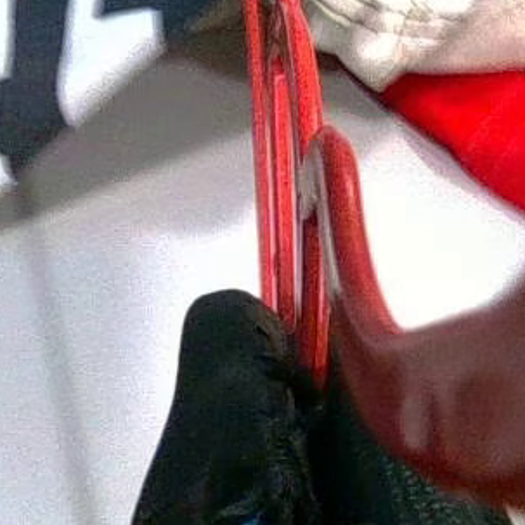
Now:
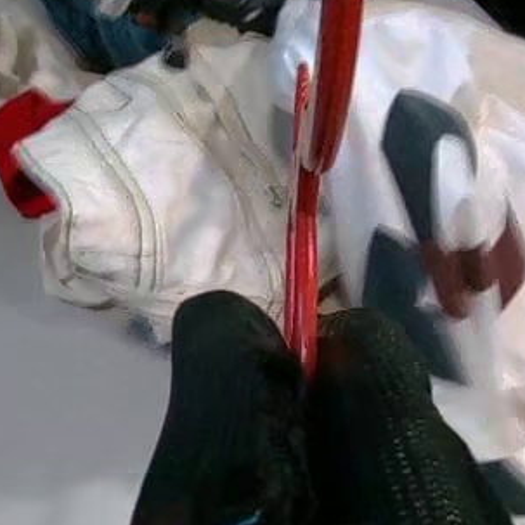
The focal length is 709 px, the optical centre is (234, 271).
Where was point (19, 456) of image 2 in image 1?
[153, 154]
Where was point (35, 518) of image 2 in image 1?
[181, 210]
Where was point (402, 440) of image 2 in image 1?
on the gripper
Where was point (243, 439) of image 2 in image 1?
on the gripper
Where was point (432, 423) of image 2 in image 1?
on the gripper
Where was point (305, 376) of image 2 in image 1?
on the gripper
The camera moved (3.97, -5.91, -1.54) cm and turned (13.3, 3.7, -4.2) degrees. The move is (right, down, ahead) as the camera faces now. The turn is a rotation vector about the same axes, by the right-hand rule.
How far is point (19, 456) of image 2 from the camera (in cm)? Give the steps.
Same point in image 1: (153, 154)
Lens distortion: small
With the camera's turn undone = (153, 154) rotated by (-13.3, -3.7, 4.2) degrees = (110, 312)
Shift in y = 312 - 456 = -144 px
Pixels from centre = 312 - 271 = 41 px
Depth = (focal length × move down - pixels from centre × move ahead) / shift = (709 × (-5.91) - 41 × (-1.54)) / (-144) = (-4190.19 - (-63.14)) / (-144) = -4127.05 / (-144) = 28.7 cm
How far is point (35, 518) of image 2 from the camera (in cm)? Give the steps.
Same point in image 1: (181, 210)
Lens distortion: small
With the camera's turn undone = (181, 210) rotated by (-13.3, -3.7, 4.2) degrees = (133, 370)
Shift in y = 370 - 518 = -148 px
Pixels from centre = 370 - 271 = 99 px
Depth = (focal length × move down - pixels from centre × move ahead) / shift = (709 × (-5.91) - 99 × (-1.54)) / (-148) = (-4190.19 - (-152.46)) / (-148) = -4037.73 / (-148) = 27.3 cm
